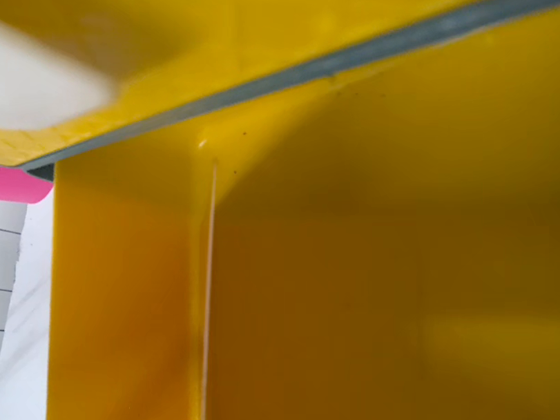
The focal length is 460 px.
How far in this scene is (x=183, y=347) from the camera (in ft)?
0.564

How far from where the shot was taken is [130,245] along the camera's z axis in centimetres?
15.8

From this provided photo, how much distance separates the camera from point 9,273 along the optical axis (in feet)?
2.095

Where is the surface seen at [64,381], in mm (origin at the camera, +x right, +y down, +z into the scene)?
(-70, 52, 141)

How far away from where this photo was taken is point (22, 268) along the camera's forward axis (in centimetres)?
56.0

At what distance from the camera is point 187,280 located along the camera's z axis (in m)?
0.174

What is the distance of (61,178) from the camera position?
0.143 meters

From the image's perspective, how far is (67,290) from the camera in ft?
0.470

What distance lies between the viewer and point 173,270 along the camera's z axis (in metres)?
0.170

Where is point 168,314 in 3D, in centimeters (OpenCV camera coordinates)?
(-4.2, 3.7, 16.9)

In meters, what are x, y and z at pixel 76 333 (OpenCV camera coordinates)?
(-0.068, 0.038, 0.145)

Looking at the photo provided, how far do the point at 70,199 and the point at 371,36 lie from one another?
0.120 metres

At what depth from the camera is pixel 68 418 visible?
0.140 metres
